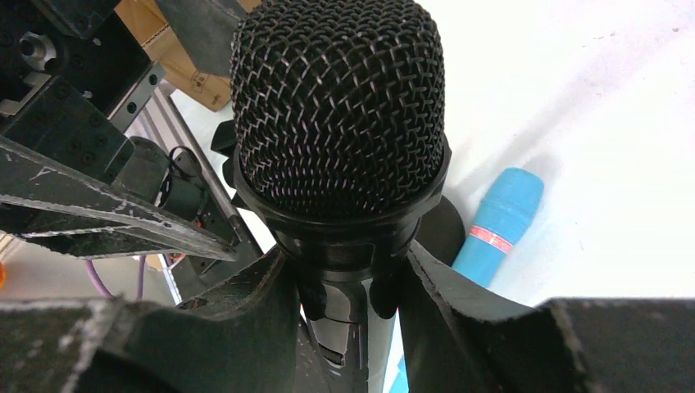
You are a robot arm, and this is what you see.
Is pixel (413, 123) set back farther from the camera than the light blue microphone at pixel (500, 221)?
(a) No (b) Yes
a
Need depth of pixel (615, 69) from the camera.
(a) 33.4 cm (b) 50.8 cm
a
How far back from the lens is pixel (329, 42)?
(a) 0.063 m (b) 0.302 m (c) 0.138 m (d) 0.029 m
a
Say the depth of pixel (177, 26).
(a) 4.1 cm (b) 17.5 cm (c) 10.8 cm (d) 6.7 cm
b
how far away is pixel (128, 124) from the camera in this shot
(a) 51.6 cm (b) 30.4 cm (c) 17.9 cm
c
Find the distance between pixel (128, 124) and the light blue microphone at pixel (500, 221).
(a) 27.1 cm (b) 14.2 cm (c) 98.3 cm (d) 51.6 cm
a
